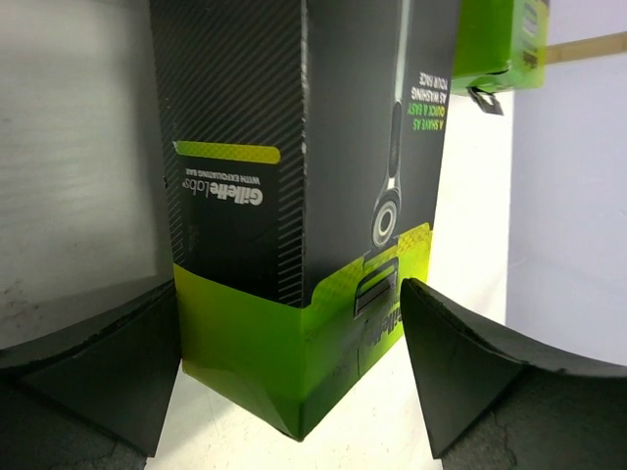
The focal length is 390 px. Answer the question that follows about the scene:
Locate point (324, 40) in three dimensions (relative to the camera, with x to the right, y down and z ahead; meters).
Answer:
(0.003, -0.044, 0.085)

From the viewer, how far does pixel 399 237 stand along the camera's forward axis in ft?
0.47

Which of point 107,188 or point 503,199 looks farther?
point 503,199

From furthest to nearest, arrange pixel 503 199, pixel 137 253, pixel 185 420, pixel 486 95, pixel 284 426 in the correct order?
pixel 503 199
pixel 486 95
pixel 185 420
pixel 137 253
pixel 284 426

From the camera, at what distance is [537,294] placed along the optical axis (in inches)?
25.53

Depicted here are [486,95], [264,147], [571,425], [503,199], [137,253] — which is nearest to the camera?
[571,425]

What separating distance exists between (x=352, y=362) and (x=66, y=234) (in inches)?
3.94

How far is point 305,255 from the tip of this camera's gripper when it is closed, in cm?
5.7

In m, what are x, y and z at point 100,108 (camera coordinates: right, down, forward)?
(-0.067, -0.042, 0.122)

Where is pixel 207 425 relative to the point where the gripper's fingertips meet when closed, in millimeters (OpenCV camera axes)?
(-41, 65, 18)

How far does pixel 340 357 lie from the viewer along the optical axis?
12.2 centimetres

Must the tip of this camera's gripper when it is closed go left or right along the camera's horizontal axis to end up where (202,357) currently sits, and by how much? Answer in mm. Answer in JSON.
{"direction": "left", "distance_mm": 31}

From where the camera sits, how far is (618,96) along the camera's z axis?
52.0 centimetres

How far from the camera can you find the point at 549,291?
0.64 metres

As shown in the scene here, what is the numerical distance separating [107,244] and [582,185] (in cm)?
65.4

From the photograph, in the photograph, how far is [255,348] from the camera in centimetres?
11.0

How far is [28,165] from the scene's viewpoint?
10.8cm

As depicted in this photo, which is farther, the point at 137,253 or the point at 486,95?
the point at 486,95

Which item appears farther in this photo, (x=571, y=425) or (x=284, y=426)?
(x=284, y=426)

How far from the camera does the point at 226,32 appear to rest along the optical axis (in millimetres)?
87

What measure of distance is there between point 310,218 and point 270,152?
0.02 metres

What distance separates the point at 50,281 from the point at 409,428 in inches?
13.08

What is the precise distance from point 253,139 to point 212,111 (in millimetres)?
14

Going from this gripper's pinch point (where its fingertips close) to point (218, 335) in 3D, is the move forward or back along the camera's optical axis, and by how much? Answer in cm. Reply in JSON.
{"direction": "back", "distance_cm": 3.2}

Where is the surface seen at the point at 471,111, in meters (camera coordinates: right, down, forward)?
(0.170, -0.136, 0.406)

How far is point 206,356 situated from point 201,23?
0.312 ft

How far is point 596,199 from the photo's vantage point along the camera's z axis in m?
0.56
